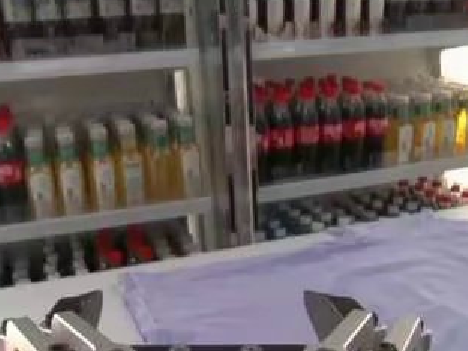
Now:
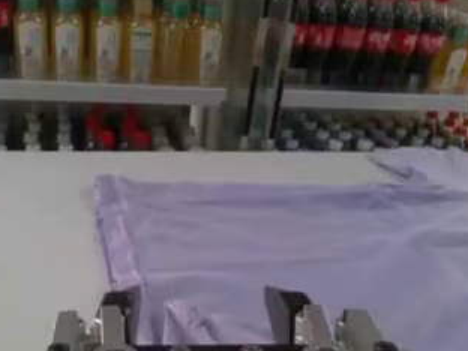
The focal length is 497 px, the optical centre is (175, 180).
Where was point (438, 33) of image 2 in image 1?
[383, 116]
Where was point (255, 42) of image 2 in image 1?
[226, 153]
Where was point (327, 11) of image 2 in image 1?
[283, 117]
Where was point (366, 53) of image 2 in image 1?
[325, 144]
